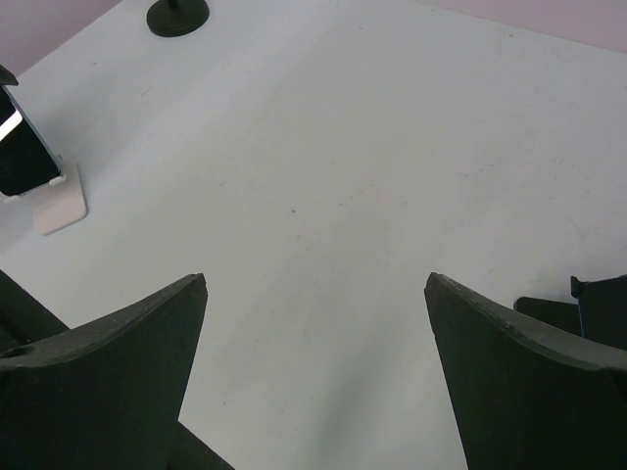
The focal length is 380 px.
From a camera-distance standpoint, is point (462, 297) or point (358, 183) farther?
point (358, 183)

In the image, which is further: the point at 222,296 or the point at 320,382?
the point at 222,296

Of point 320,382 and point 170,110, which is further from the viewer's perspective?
point 170,110

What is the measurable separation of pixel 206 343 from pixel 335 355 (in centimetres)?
13.3

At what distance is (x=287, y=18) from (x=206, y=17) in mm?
147

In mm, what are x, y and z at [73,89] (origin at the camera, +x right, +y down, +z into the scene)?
(-395, -240, 613)

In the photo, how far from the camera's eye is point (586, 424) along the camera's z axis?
0.062 metres

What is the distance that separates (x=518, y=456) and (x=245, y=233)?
389 mm

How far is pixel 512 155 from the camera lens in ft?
1.495

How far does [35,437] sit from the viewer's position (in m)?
0.064

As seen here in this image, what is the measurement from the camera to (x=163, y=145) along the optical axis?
53.0cm

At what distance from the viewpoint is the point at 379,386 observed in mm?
353

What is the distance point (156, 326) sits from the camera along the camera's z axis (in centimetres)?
10.5

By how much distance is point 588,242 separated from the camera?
0.393m

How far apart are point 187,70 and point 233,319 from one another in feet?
1.382

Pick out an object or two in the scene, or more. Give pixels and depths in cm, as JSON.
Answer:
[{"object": "phone", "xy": [20, 147], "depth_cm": 44.2}, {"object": "stand", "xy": [57, 208], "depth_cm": 49.0}]

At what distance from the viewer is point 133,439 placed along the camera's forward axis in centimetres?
9.2

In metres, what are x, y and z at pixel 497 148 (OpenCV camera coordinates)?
(0.218, -0.109, 0.463)
